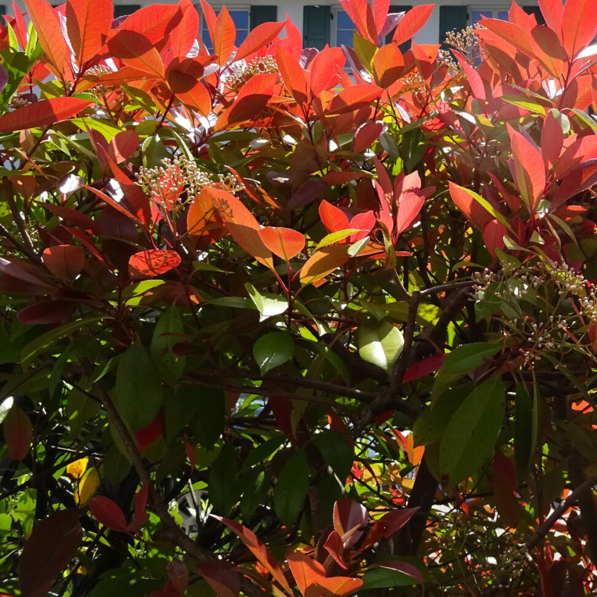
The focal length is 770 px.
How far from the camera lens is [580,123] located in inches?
32.4

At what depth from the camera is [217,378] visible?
0.77 m

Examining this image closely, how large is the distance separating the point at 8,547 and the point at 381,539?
3.21ft

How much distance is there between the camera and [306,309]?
66 centimetres

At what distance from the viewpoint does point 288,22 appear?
36.7 inches

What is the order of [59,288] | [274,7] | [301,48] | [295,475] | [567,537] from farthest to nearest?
[274,7] > [567,537] > [301,48] > [295,475] > [59,288]

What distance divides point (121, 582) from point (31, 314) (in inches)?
14.1

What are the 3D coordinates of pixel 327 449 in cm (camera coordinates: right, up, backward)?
(3, -16, -84)

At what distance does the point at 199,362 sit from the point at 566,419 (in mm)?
483

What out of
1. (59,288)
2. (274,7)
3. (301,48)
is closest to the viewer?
(59,288)

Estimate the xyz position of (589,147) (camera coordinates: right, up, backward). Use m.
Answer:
(0.26, 0.13, -0.68)

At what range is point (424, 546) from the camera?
1.10m

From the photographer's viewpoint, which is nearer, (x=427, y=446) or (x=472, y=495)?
(x=427, y=446)

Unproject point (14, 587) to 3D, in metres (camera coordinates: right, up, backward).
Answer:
(-0.45, -0.46, -1.22)

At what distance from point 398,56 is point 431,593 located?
0.71m

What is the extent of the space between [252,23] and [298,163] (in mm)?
15128

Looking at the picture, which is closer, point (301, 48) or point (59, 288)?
point (59, 288)

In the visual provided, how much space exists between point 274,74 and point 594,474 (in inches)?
25.1

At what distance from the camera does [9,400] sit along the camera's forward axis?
94 centimetres

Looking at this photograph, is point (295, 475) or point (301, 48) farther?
point (301, 48)

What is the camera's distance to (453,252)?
948 mm

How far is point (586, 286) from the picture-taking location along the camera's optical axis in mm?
803

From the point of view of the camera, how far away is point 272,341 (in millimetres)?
657
